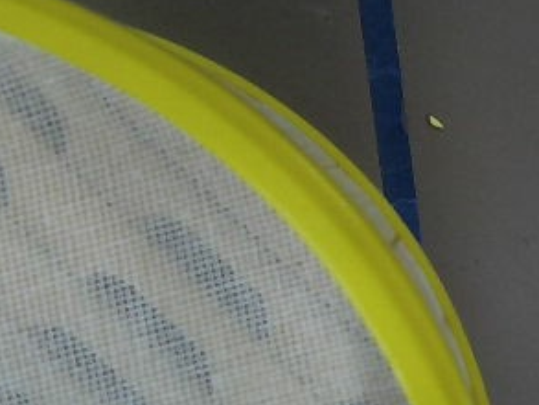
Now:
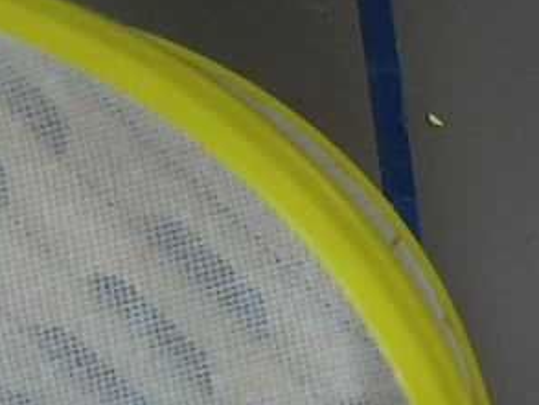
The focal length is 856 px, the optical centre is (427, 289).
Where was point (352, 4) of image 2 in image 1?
[353, 7]
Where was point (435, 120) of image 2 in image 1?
[435, 122]
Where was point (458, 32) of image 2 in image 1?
[459, 35]
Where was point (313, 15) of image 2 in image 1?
[315, 18]
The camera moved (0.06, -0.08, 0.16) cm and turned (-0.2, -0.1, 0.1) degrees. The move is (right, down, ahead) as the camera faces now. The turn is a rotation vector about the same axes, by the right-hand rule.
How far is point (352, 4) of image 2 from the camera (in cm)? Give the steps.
Match in image 1: (353, 7)
Lens distortion: small
Corrected for the turn = (353, 7) rotated by (0.2, 0.1, -0.1) degrees = (354, 4)
Shift in x = 354 − 352 = 2 px, too small to triangulate
Depth by eye ≈ 25.7 cm
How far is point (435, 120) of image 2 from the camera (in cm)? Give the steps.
Match in image 1: (435, 122)
Lens distortion: small
Corrected for the turn = (435, 122) rotated by (0.2, 0.1, -0.1) degrees = (436, 119)
Shift in x = 436 − 435 = 1 px, too small to triangulate
Depth by eye ≈ 26.4 cm
